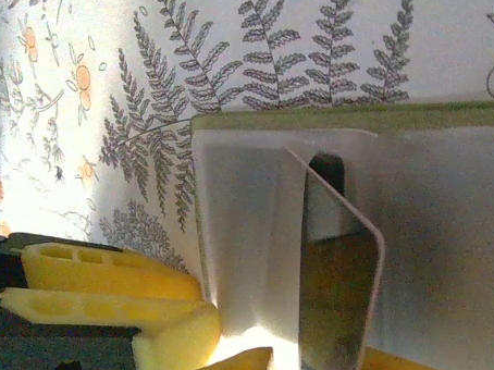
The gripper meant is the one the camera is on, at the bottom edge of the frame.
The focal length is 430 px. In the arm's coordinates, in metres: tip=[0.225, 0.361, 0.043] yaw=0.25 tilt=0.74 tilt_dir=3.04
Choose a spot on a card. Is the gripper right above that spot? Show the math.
Card: pixel (335, 293)
Spot straight below the gripper: (318, 360)
Error right in the picture ≈ 0.006 m
Error up in the picture ≈ 0.018 m
Picture right, in the arm's axes = (cos(yaw), sin(yaw)) = (cos(0.25), sin(0.25)) = (0.969, 0.247)
Picture up, in the arm's axes = (-sin(yaw), cos(yaw)) = (-0.247, 0.969)
Move = error right · picture right + error up · picture up = 0.006 · (0.969, 0.247) + 0.018 · (-0.247, 0.969) = (0.001, 0.019) m
New position = tip + move = (0.225, 0.361) + (0.001, 0.019) = (0.226, 0.380) m
Length of the move = √(0.001² + 0.019²) = 0.019 m
Lined up (within 0.02 m)? 0.019 < 0.02, so yes
